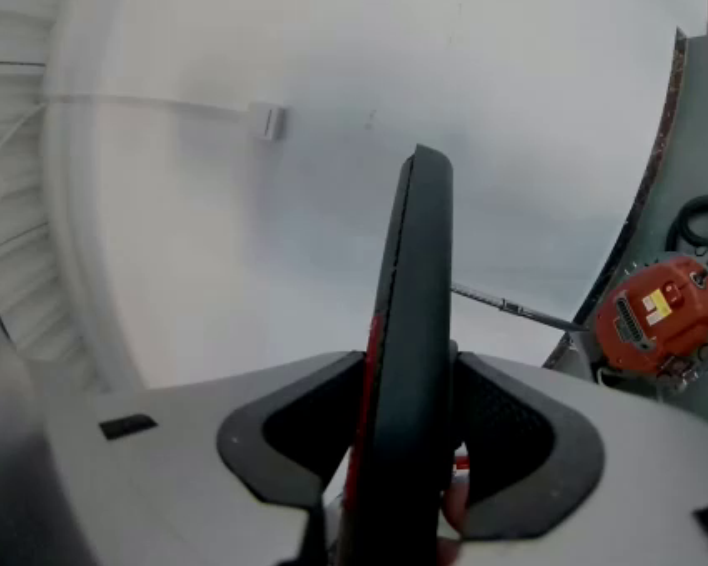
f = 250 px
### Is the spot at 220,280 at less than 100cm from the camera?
Yes

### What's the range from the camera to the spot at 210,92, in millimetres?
That's 544mm.

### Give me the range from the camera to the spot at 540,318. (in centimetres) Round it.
About 62cm from the camera.

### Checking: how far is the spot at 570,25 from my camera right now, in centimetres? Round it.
Somewhere near 28cm.

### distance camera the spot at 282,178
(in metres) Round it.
The depth is 0.65m.

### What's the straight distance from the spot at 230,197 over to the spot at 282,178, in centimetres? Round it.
Around 18cm, point to point.

